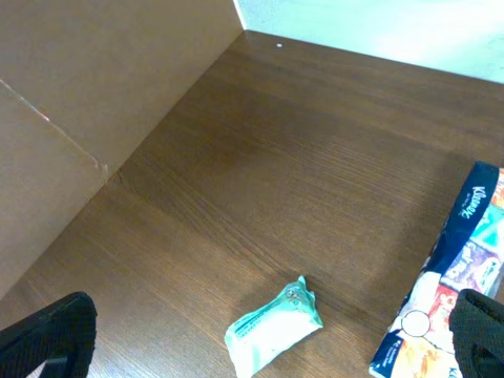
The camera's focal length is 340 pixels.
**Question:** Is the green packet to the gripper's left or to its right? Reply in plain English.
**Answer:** I'd say left.

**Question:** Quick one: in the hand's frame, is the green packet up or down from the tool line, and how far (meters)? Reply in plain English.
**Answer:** Target offset 0.228 m down.

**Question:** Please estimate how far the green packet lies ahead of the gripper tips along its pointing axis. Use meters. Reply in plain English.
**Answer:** Roughly 0.196 m.

